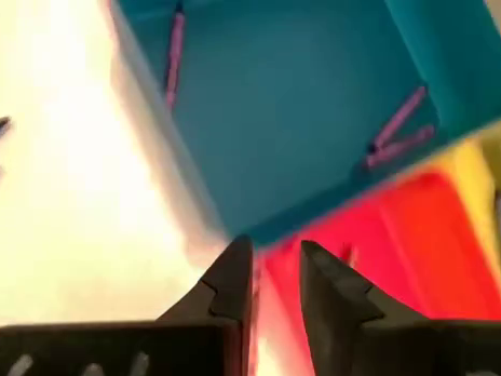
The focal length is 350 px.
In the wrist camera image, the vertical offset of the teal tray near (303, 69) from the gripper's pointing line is 5 centimeters up.
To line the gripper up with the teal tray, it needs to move 4 centimeters to the right.
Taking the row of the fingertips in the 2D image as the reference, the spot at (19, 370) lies below it.
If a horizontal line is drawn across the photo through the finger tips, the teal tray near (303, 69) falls above it.
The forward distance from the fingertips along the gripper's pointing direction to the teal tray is 20 centimeters.
